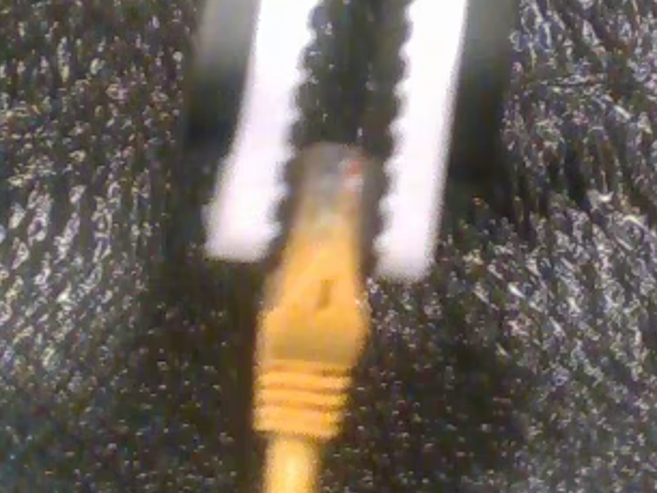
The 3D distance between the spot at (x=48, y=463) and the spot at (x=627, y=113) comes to 224 millimetres.
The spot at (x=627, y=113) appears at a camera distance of 446 millimetres.
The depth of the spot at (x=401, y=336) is 434 millimetres.
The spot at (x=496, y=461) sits 429 millimetres from the camera.
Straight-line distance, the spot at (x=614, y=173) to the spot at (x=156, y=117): 156 millimetres.
